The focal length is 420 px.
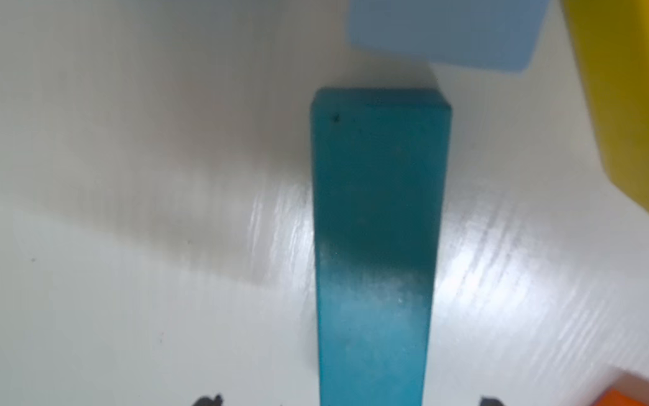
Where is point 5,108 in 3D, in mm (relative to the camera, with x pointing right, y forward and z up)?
(-76, 104, 21)

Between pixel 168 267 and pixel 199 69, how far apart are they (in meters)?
0.054

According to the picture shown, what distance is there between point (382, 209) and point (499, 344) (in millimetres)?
65

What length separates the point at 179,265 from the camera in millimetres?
120

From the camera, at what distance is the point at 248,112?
0.100 meters

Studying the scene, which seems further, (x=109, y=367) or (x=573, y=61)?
(x=109, y=367)

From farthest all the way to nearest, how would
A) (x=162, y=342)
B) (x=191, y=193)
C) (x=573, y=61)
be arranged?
(x=162, y=342) > (x=191, y=193) > (x=573, y=61)

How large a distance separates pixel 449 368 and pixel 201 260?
0.266 feet

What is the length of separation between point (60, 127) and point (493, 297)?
4.76 inches

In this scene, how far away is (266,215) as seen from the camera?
11.1cm

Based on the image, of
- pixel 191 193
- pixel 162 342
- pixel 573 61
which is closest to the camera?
pixel 573 61

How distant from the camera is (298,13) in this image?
3.52 inches

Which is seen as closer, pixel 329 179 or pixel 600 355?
pixel 329 179

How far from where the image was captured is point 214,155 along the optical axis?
4.14 inches

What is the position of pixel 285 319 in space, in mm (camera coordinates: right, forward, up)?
(-11, 126, -32)

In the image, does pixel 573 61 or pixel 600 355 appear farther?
pixel 600 355

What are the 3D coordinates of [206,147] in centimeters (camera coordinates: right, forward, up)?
(-2.9, 10.4, 1.3)

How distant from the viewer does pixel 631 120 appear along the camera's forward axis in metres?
0.076

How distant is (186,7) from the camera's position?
0.298ft

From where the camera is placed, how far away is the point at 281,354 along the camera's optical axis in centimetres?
13.2

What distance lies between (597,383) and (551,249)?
5.2 centimetres

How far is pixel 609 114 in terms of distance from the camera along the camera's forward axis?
83 mm
